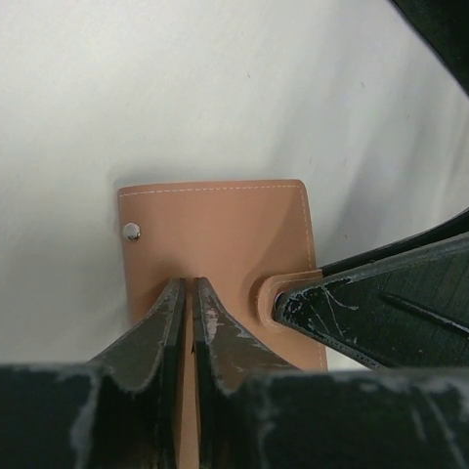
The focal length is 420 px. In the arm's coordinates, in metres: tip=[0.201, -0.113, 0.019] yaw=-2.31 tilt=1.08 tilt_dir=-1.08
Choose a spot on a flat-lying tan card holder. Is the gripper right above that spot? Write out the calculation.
Flat-lying tan card holder: pixel (223, 230)
Where the gripper would land: (168, 287)
Offset right in the image ~ 0.017 m
Offset up in the image ~ 0.022 m
Image right, in the arm's axes = (cos(yaw), sin(yaw)) = (cos(-2.31), sin(-2.31)) = (-0.674, -0.739)
Image up, in the arm's axes = (-sin(yaw), cos(yaw)) = (0.739, -0.674)
Move = offset right * image right + offset up * image up = 0.017 * (-0.674, -0.739) + 0.022 * (0.739, -0.674) = (0.005, -0.027) m
New position = tip + move = (0.201, -0.113) + (0.005, -0.027) = (0.206, -0.140) m
Length of the move = sqrt(0.005**2 + (-0.027)**2) = 0.027 m
Lined up (within 0.02 m)? 0.027 >= 0.02, so no
